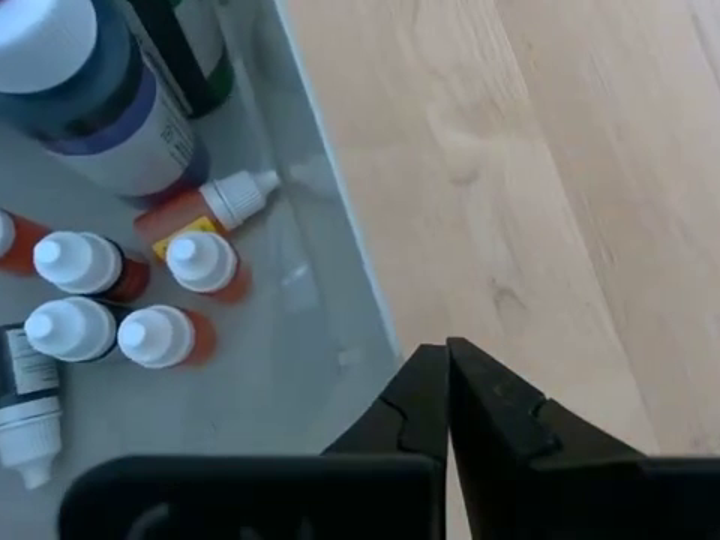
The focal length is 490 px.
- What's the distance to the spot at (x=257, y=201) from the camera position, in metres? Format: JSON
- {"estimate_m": 0.178}
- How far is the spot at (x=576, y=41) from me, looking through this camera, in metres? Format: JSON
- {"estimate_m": 0.210}
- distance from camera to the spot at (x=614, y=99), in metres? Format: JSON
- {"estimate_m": 0.208}
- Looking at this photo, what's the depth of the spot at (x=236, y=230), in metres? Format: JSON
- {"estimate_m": 0.181}
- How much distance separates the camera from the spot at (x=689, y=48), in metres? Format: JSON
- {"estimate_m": 0.216}
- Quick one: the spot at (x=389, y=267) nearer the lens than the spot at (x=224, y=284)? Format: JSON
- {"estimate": false}
